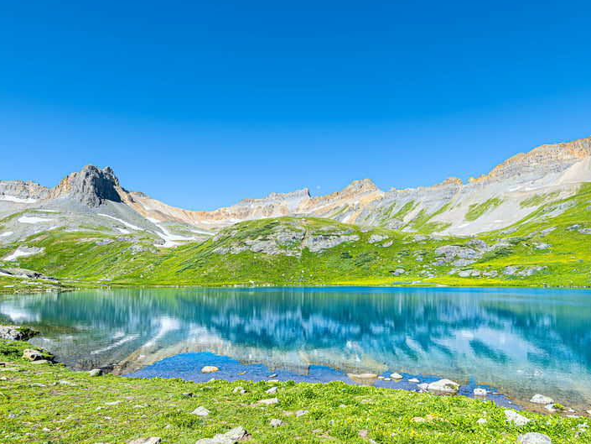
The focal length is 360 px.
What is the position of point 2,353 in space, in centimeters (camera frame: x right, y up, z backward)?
(-2665, -1280, -3710)

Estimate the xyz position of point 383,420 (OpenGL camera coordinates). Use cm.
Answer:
(495, -1107, -1863)

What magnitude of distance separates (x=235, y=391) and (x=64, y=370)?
17435 millimetres

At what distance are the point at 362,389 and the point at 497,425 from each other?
10.6m

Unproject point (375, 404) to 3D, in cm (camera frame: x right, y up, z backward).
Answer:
(524, -1182, -2184)

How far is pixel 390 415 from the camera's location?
64.2 feet

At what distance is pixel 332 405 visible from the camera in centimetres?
2182

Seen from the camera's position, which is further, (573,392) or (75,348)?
(75,348)

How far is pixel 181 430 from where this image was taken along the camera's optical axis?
17472 mm

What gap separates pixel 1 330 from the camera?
49408 mm

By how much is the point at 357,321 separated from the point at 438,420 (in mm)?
50243

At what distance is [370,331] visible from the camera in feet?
186

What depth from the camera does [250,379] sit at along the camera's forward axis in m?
33.4

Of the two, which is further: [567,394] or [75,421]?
[567,394]

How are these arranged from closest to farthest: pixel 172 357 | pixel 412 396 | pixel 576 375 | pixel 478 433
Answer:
pixel 478 433, pixel 412 396, pixel 576 375, pixel 172 357

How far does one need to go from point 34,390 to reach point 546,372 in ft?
135

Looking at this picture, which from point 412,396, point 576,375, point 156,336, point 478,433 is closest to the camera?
point 478,433

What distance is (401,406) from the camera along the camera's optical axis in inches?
825

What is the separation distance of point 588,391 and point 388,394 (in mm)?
17091

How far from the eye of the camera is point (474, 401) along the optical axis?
22.3 m

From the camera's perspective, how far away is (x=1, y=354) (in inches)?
1437

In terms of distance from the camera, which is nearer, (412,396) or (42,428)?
(42,428)

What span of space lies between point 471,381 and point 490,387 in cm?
221
